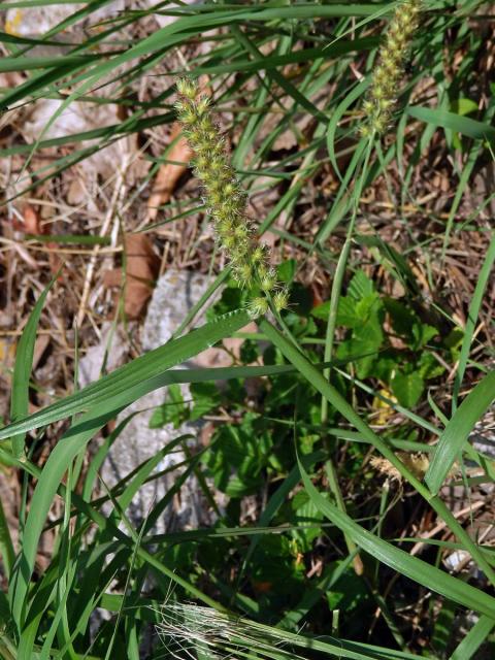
What's the distance to the spiny bur near (227, 200) from the camera position? A rough figure will do.

30 cm.

The green grass blade near (25, 371) is how far from the camera? A rough figure will do.

34 cm.

I need the actual distance from the green grass blade near (25, 371) to the spiny bur near (227, 200), not the on-screen one. A rough figure will do.

9 cm.

Measure point (172, 352) to point (414, 217), straight line. A rough figure will do.

21 cm.

I'd like the distance from the camera to point (172, 352). A rough figure will do.

31 cm.

From the camera's point of view, how much farther is point (414, 217) than point (141, 374)? A rough figure will do.

18 cm.

So how far is point (141, 374) from point (369, 325)? A rough figure will do.

14 cm.

